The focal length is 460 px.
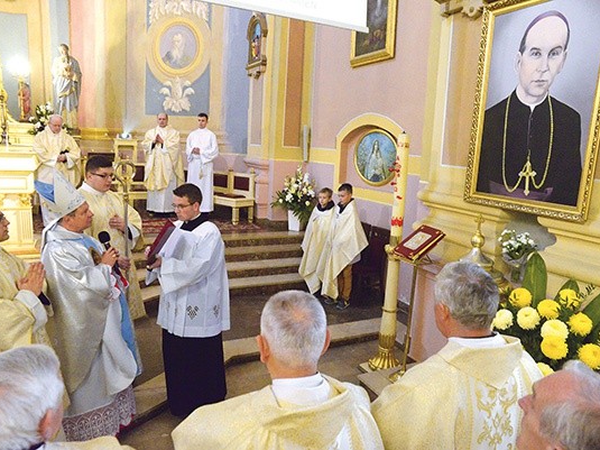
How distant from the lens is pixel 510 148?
3358 millimetres

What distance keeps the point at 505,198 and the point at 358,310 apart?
3260mm

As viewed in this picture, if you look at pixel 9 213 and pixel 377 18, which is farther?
pixel 377 18

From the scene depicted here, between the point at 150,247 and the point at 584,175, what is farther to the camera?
the point at 150,247

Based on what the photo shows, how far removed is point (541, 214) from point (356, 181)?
15.3ft

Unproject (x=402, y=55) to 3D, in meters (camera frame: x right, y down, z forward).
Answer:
(1.45, -2.40, 6.57)

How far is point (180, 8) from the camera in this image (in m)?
11.1

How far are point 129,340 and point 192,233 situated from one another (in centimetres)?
88

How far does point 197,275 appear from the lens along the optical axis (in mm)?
3338

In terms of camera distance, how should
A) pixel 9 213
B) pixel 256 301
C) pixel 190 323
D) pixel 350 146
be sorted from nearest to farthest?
pixel 190 323
pixel 9 213
pixel 256 301
pixel 350 146

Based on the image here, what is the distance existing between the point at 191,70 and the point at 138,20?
1579 millimetres

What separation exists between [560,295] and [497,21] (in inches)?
80.4

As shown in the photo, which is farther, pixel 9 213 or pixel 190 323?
pixel 9 213

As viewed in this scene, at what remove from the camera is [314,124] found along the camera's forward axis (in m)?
8.70

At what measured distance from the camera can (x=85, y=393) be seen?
302cm

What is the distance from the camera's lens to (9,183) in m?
4.80

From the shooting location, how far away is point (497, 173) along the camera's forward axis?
136 inches

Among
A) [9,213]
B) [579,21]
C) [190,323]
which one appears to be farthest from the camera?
[9,213]

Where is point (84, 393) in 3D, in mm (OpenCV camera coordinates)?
(-1384, 1082, 3021)

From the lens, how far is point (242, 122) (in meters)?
11.0

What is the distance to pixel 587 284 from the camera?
9.37 feet

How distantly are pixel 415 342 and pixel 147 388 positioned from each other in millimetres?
2300

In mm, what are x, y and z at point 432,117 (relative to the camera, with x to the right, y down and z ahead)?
(1250, -1016, 4359)
